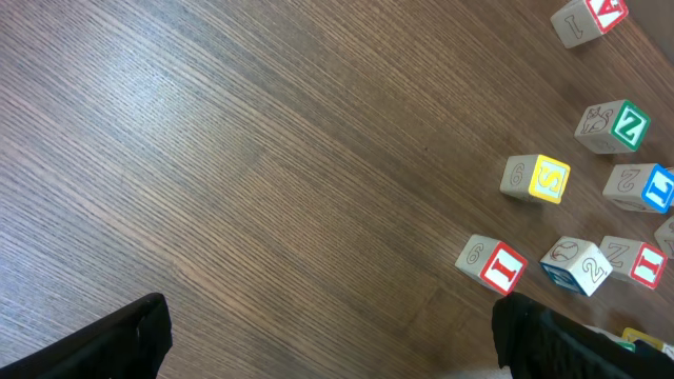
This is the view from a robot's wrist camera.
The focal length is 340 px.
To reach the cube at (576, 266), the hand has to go right.
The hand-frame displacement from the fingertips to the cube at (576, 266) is 17.8 cm right, 9.0 cm down and 13.1 cm forward.
